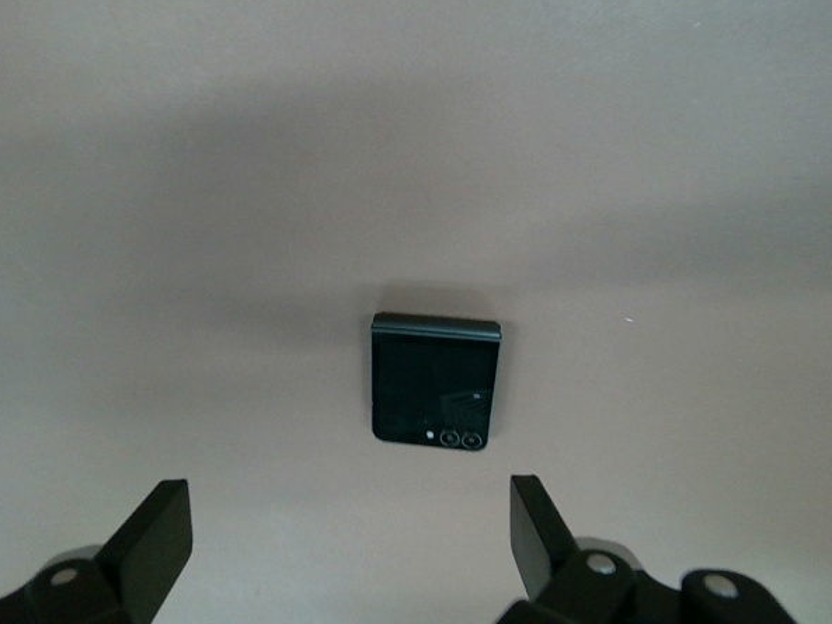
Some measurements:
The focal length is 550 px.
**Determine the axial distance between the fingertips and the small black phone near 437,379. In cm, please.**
14.2 centimeters in the pointing direction.

